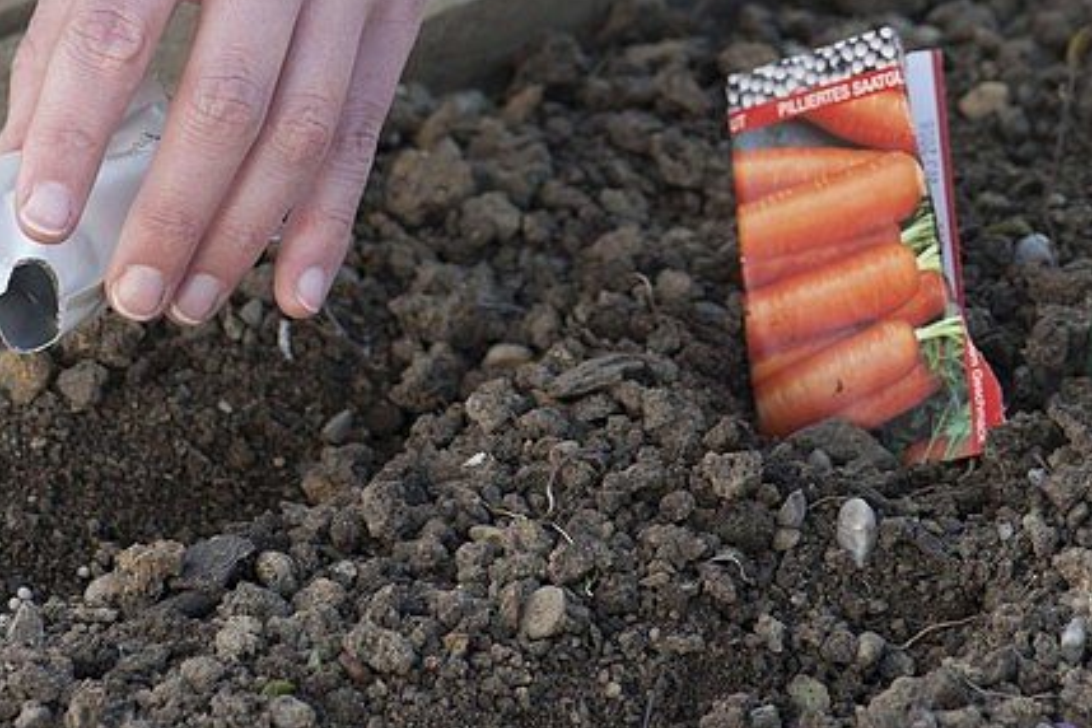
What depth would a depth sensor at the camera report for the seed packet @ (856, 250)? [centimeters]
118.5 cm
